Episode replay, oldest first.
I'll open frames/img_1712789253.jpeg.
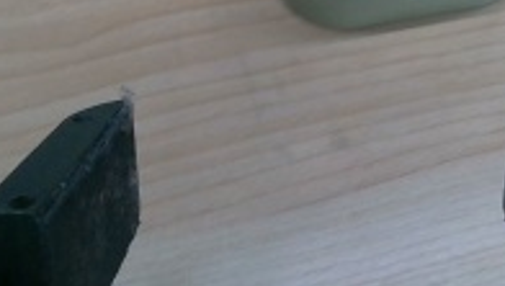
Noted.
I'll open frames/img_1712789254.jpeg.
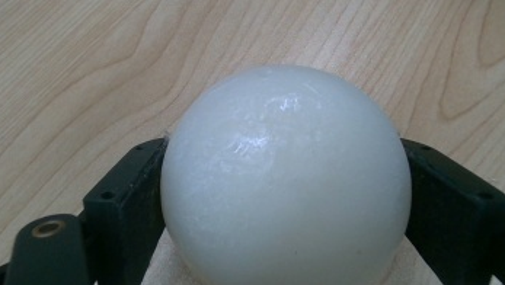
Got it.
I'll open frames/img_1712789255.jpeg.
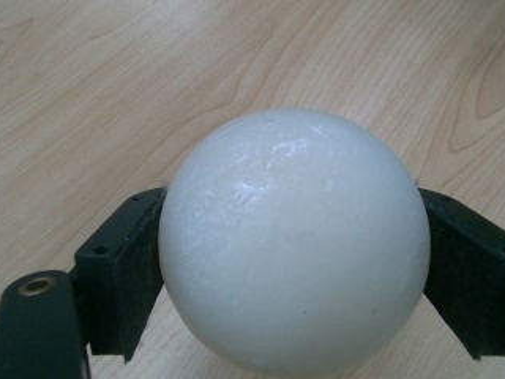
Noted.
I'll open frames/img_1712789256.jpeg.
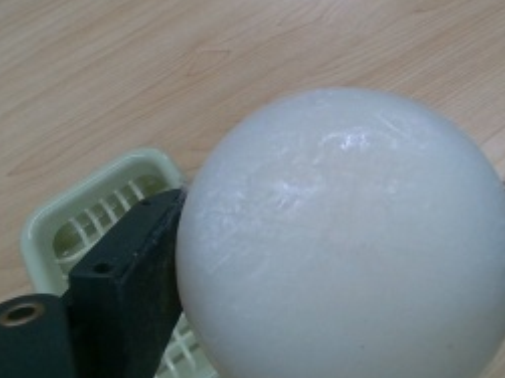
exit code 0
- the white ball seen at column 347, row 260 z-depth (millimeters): 67
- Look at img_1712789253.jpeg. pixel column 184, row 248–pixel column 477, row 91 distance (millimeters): 103
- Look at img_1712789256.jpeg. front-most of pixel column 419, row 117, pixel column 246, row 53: pixel column 419, row 117
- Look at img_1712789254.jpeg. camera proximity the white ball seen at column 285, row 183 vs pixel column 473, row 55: white ball seen at column 285, row 183
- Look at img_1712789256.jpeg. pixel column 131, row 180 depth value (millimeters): 234
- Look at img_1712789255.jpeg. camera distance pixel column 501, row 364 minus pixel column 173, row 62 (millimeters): -73
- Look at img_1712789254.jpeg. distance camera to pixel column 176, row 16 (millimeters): 135
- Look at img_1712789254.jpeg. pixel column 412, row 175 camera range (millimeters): 84
